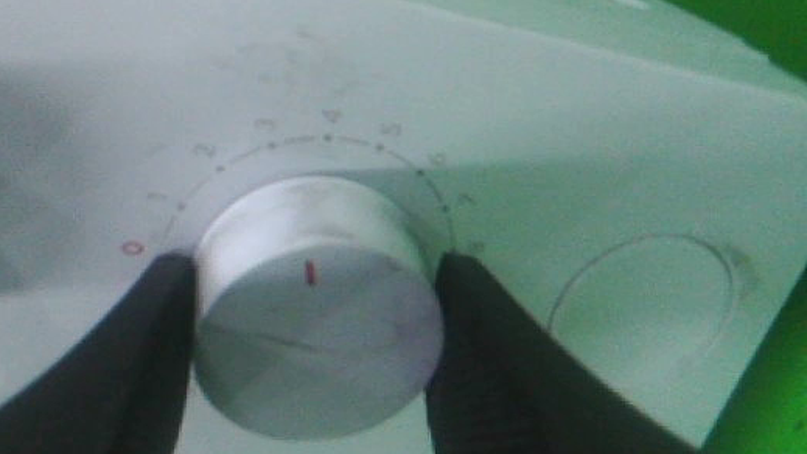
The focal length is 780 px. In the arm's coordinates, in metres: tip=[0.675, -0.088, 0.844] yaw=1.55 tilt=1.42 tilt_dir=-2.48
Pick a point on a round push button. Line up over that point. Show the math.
Round push button: at (652, 310)
Spot straight below the gripper: (629, 342)
Offset right in the picture ≈ 0.002 m
Offset up in the picture ≈ 0.006 m
Picture right, in the arm's axes = (cos(yaw), sin(yaw)) = (cos(1.55), sin(1.55)) = (0.021, 1.000)
Picture up, in the arm's axes = (-sin(yaw), cos(yaw)) = (-1.000, 0.021)
Move = offset right × picture right + offset up × picture up = 0.002 × (0.021, 1.000) + 0.006 × (-1.000, 0.021) = (-0.006, 0.002) m
Target = tip + move = (0.675, -0.088) + (-0.006, 0.002) = (0.669, -0.086) m
Length of the move = √((-0.006)² + 0.002²) = 0.006 m
Lined up before the move (within 0.02 m)? 0.006 < 0.02, so yes
